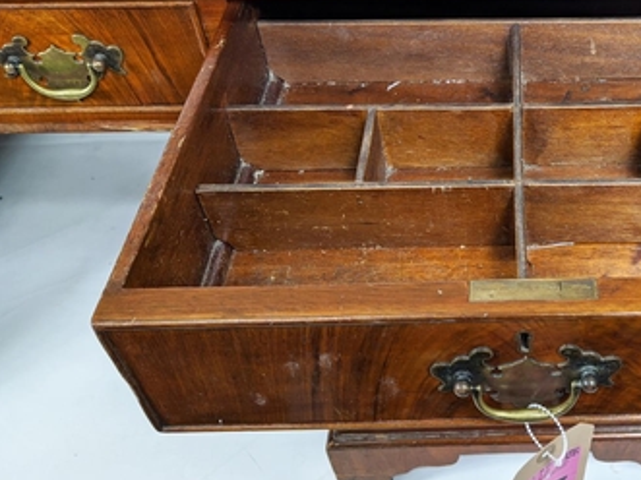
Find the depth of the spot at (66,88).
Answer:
The spot at (66,88) sits about 70.8 cm away.
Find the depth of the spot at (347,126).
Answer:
The spot at (347,126) sits about 66.2 cm away.
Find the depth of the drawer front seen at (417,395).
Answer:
The drawer front seen at (417,395) sits about 56.2 cm away.
